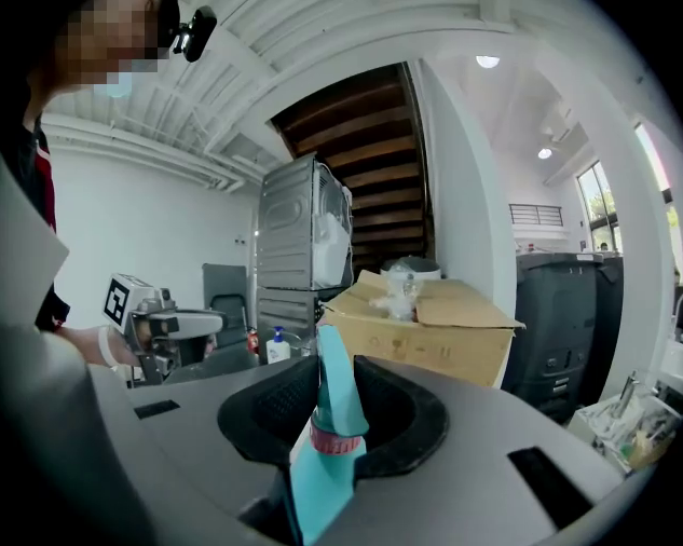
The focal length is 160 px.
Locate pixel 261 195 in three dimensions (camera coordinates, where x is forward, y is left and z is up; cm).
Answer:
(105.9, 58.3, 56.3)

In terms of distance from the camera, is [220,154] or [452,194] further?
[220,154]

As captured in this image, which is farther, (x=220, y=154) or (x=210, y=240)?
(x=210, y=240)

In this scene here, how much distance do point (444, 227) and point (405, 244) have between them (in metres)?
0.873

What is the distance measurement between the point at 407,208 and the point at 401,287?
1.709 meters

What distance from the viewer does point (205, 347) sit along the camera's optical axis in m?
0.186

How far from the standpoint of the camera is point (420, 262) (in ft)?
4.088

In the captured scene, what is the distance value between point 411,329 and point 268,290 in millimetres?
919

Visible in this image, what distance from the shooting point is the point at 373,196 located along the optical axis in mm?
1833

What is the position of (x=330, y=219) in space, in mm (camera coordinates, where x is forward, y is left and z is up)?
(987, 68, 333)

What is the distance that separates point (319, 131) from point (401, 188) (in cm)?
108.3

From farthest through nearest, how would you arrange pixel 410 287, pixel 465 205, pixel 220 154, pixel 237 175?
1. pixel 237 175
2. pixel 220 154
3. pixel 465 205
4. pixel 410 287

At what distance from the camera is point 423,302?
50.5cm

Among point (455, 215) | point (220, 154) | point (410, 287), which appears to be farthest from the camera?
point (220, 154)

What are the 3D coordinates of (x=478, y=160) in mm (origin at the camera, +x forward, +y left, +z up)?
(468, -560, 464)

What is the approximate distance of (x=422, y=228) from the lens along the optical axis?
199.3 centimetres

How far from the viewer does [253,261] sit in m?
2.503

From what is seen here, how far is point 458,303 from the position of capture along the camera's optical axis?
0.447m

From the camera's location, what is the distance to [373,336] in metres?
0.425

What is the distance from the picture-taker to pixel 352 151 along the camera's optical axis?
4.781 feet

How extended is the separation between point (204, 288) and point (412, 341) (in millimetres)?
2259

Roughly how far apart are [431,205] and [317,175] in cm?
186.8
